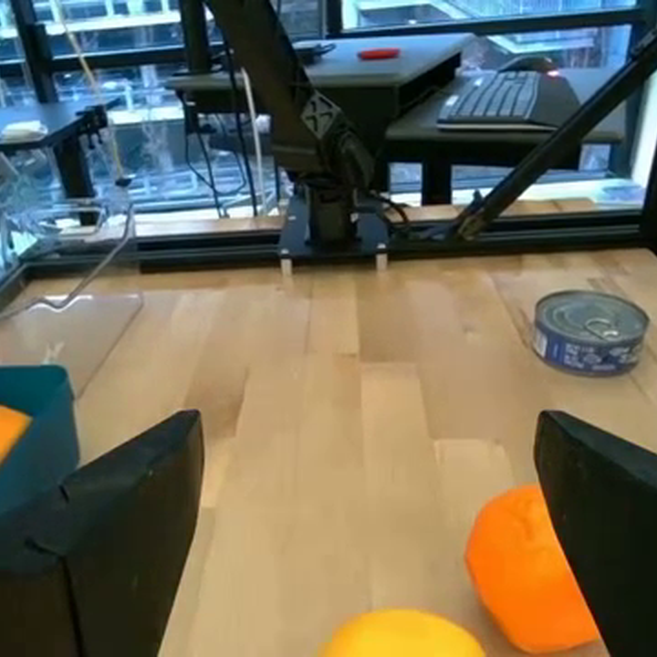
lateral move to align with the yellow fruit at 409,630 (centimeters): 3.2 right
lateral move to align with the can (centimeters): 21.7 right
Vertical end effector aim correction toward the yellow fruit at 409,630 (wrist cam): down
approach-axis distance from the gripper tips to the can (centimeters): 35.8
